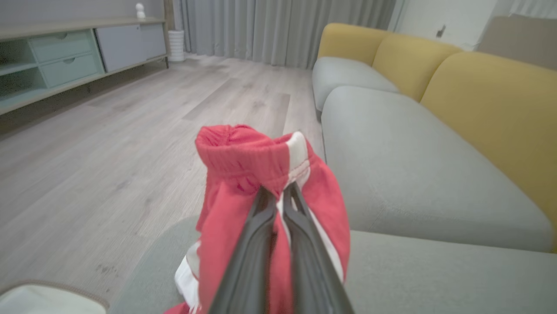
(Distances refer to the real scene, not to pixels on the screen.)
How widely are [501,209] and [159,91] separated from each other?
225.4cm

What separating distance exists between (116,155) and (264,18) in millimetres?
2834

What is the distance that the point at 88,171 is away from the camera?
98.0 centimetres

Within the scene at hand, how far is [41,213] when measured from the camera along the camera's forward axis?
766 millimetres

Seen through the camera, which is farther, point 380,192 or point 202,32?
point 202,32

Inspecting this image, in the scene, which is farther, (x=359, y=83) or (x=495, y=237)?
(x=359, y=83)

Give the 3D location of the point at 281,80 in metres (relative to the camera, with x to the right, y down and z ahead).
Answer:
(0.041, -1.061, 2.608)

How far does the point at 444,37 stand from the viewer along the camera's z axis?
1684mm

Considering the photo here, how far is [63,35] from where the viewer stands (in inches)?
49.57

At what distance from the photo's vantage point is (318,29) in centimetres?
298.1

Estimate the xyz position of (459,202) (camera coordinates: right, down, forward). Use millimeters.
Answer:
(482, 96, 550)

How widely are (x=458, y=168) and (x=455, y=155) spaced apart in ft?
0.340

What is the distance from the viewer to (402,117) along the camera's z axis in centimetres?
95.9

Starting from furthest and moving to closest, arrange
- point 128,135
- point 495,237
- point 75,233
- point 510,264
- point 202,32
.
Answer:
point 202,32, point 128,135, point 75,233, point 495,237, point 510,264

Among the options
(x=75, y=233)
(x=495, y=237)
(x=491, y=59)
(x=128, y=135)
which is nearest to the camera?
(x=495, y=237)

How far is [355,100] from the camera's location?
112.2cm

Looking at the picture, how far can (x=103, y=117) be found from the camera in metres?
1.394

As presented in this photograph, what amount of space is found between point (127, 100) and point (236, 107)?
84.4 centimetres

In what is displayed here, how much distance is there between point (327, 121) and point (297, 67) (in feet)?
7.907

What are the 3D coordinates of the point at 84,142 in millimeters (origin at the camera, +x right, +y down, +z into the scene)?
(-1089, -135, 1153)

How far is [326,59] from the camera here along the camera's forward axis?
2.176 metres

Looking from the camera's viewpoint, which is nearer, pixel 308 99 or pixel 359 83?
pixel 359 83

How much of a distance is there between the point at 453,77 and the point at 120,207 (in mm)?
1737
